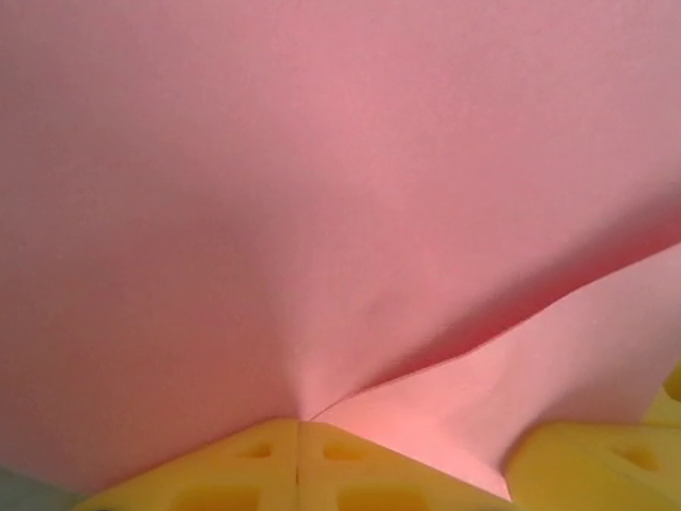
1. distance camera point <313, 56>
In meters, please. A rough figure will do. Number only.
0.07
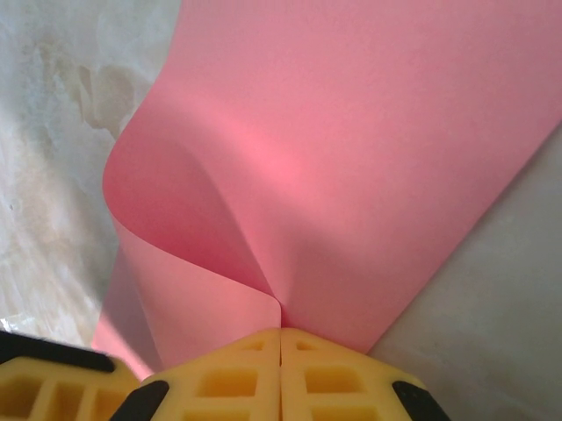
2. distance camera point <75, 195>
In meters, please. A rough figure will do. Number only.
0.15
